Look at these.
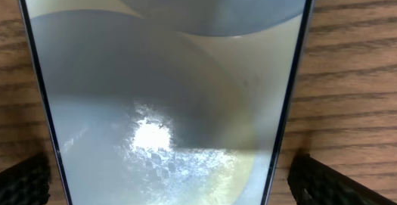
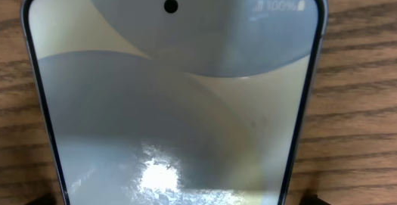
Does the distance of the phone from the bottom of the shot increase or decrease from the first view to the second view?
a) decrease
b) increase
a) decrease
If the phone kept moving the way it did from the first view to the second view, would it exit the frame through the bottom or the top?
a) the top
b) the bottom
b) the bottom
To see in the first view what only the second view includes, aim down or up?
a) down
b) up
b) up
